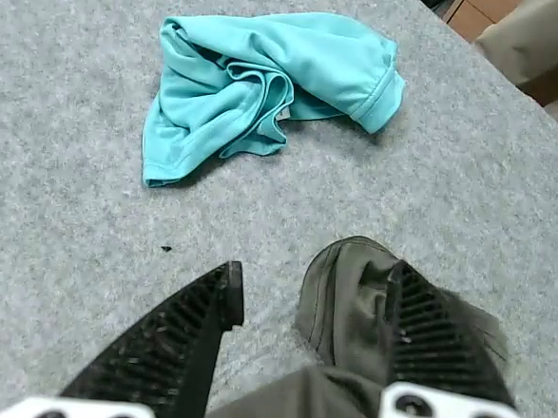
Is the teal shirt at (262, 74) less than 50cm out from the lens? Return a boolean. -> True
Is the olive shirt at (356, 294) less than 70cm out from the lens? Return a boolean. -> True
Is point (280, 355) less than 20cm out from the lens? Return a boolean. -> False
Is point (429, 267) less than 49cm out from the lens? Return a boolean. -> True
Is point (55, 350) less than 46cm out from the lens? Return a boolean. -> True
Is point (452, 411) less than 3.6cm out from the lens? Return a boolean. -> False
